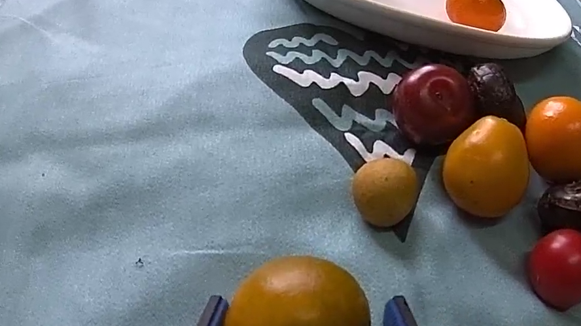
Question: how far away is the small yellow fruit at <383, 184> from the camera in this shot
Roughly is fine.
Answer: 14 centimeters

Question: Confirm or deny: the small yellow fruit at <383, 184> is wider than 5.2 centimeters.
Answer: No

